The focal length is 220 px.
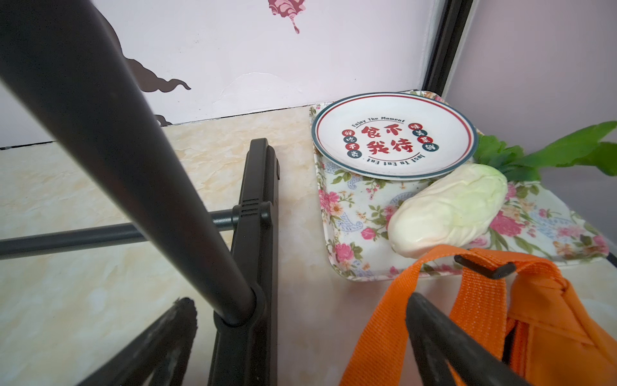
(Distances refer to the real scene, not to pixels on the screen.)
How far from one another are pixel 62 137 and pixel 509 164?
1.100ft

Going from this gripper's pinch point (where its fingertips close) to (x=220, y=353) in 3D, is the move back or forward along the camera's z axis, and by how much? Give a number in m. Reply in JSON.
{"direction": "forward", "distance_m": 0.034}

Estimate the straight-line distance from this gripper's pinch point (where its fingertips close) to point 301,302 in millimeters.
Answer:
91

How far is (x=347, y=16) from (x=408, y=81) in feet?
0.612

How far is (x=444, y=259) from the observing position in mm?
183

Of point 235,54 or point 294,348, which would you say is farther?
point 235,54

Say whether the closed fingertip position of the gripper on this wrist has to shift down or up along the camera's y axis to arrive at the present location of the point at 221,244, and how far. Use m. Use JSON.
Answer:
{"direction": "up", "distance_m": 0.023}

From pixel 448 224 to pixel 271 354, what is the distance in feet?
0.548

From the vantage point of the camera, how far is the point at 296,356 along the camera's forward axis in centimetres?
15.4

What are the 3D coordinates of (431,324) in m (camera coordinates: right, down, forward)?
(0.046, 0.046, 0.077)

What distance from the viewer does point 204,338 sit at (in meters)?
0.170

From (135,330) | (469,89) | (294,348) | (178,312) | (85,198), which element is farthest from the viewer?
(469,89)

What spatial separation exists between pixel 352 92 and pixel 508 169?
12.68 inches

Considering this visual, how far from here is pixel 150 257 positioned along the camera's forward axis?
226 mm

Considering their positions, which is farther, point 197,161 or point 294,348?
point 197,161

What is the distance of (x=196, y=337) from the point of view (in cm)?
17.2

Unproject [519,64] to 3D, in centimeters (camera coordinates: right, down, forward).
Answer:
(29.6, -15.2, 29.2)

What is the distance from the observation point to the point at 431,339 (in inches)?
3.02

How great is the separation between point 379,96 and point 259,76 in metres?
0.238

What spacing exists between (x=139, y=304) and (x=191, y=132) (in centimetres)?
29.5

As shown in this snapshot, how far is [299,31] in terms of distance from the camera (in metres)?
0.402

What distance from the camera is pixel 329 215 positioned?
23.0 cm

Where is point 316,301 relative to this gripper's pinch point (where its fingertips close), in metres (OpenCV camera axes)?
(0.012, 0.038, 0.081)

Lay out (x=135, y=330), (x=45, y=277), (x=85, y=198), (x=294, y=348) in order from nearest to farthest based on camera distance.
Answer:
(x=294, y=348) → (x=135, y=330) → (x=45, y=277) → (x=85, y=198)

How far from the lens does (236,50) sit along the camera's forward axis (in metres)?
0.409

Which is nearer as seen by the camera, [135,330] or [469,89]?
[135,330]

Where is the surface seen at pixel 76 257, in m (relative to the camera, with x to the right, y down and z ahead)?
(-0.244, 0.073, 0.234)
